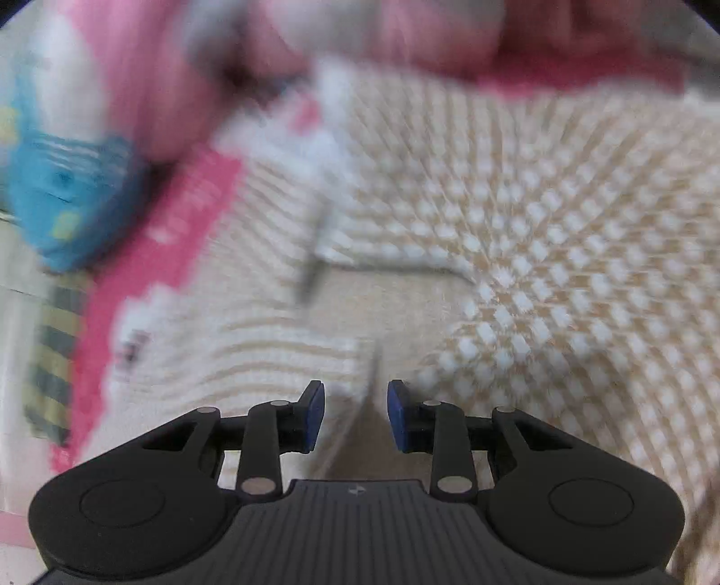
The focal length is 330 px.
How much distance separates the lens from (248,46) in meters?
0.256

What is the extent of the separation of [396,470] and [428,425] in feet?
0.171

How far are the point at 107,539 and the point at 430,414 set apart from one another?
8.7 cm

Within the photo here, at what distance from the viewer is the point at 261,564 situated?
3.7 cm

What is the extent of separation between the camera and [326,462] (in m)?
0.146

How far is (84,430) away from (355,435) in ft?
1.644

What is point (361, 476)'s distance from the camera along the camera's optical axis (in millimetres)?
137

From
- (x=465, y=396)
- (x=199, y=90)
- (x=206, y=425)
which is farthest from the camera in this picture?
(x=199, y=90)

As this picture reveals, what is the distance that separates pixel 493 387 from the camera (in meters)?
0.127

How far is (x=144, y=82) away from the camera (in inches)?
9.49

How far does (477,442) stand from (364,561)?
5.7cm

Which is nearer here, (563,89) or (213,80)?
(563,89)

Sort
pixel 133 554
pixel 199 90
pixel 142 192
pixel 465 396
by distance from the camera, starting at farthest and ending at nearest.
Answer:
1. pixel 142 192
2. pixel 199 90
3. pixel 465 396
4. pixel 133 554

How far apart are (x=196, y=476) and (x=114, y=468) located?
19mm

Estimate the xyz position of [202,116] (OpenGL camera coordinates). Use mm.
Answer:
(-181, 233, -331)

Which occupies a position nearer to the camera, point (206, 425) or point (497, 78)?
point (206, 425)

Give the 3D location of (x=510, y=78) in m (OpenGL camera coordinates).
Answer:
(0.097, 0.144, -0.157)

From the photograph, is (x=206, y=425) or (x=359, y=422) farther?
(x=359, y=422)

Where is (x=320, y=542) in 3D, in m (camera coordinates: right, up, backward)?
(-0.005, -0.035, -0.042)

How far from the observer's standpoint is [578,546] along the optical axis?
0.110ft

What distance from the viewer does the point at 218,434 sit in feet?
0.265

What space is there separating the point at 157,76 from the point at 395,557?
40.2cm

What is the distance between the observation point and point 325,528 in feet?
0.150
